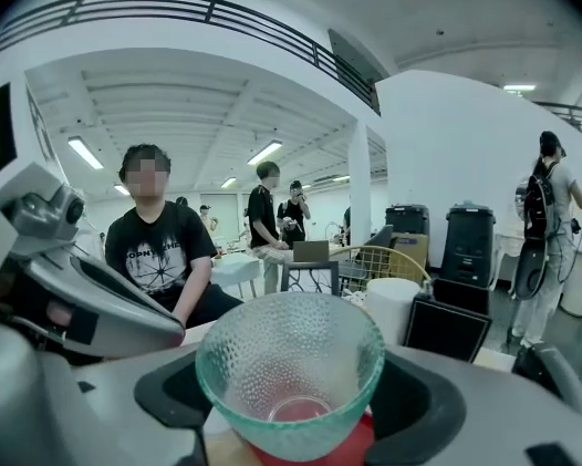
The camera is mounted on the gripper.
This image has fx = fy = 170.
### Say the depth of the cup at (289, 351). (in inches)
Estimated at 3.2 in.

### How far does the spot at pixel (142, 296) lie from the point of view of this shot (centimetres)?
I'd say 9.8 cm.

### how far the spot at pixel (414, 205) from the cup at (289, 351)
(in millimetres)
It's about 2398 mm.

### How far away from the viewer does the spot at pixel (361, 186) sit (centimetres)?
It's 223.4 cm away.

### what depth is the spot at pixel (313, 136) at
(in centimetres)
Around 304.3 cm.

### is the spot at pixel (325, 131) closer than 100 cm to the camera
no

